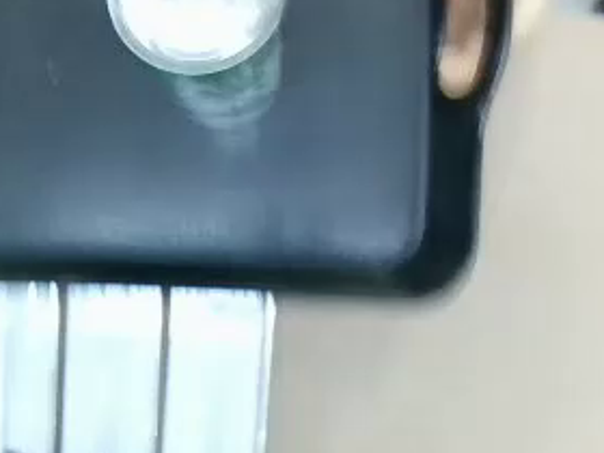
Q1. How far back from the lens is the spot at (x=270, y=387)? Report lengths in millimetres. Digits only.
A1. 550

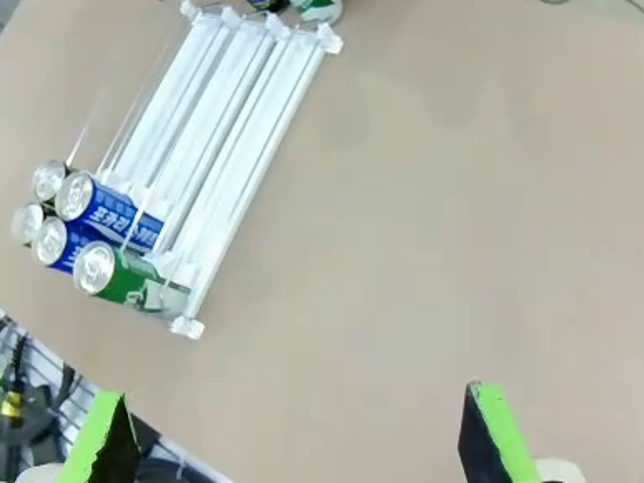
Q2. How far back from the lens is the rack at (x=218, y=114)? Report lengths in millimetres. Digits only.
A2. 714

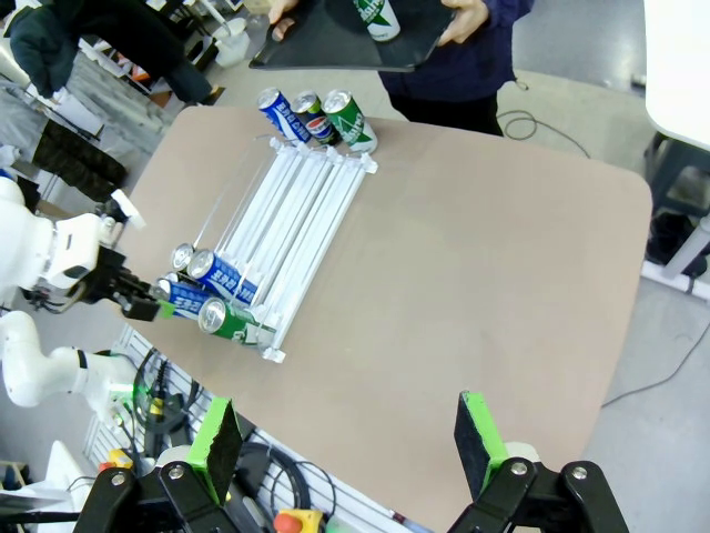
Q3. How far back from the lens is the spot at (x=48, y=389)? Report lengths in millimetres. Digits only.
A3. 721

